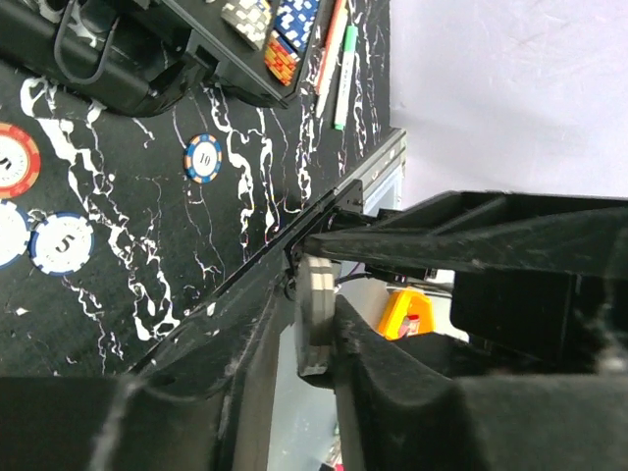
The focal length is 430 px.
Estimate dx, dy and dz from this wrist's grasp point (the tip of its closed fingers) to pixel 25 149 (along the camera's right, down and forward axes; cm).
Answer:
(-15.3, -6.6, 7.8)

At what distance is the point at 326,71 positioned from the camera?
1.579ft

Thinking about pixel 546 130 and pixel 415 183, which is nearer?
pixel 546 130

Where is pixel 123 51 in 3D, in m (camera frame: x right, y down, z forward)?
(-0.122, -0.118, 0.269)

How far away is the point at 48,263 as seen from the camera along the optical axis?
9.92 inches

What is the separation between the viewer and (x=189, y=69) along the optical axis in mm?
269

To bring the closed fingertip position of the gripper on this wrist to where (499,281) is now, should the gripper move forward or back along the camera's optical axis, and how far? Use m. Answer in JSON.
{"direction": "forward", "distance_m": 0.021}

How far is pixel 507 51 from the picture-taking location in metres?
0.614

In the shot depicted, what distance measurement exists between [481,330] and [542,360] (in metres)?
0.027

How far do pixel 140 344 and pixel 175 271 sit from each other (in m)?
0.064

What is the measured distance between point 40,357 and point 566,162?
70.7 centimetres

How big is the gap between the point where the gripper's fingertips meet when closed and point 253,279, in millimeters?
312

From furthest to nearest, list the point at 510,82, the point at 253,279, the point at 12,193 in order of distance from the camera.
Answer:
1. the point at 510,82
2. the point at 253,279
3. the point at 12,193

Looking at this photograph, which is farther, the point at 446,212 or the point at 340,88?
the point at 340,88

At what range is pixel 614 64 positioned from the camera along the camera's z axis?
56.1 centimetres

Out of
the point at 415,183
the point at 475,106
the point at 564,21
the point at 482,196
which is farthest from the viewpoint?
the point at 415,183

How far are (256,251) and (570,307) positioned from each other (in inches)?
13.27

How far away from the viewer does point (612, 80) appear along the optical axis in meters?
0.570

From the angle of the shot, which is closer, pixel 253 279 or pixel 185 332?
pixel 185 332

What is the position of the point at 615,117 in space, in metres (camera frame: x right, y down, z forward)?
(0.419, -0.164, 0.590)

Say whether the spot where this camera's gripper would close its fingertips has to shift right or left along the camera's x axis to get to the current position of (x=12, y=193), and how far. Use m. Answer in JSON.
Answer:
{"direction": "left", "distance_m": 0.160}

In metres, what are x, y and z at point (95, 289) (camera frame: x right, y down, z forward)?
(-0.150, 0.037, 0.287)

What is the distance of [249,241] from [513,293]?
0.998ft

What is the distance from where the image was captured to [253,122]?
1.312ft

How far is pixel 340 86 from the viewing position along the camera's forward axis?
52.5 cm

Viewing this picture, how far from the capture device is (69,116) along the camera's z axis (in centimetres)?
24.8

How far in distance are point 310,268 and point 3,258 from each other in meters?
0.197
